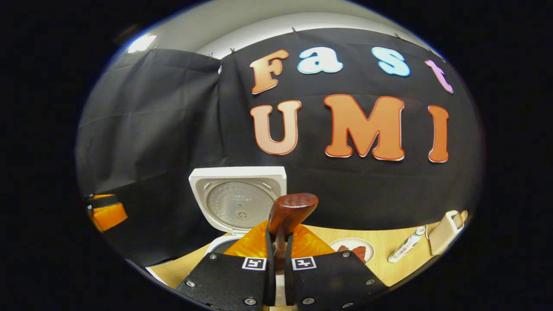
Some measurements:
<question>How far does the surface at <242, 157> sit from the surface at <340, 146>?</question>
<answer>Around 598 millimeters</answer>
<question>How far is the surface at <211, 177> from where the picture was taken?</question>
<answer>Around 273 millimeters</answer>
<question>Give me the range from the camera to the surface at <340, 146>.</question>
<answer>Around 556 millimeters</answer>
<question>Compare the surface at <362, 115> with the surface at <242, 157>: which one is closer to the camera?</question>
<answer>The surface at <362, 115></answer>
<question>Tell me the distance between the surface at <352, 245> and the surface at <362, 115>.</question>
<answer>Around 613 millimeters</answer>
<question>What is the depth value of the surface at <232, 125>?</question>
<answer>Around 852 millimeters</answer>
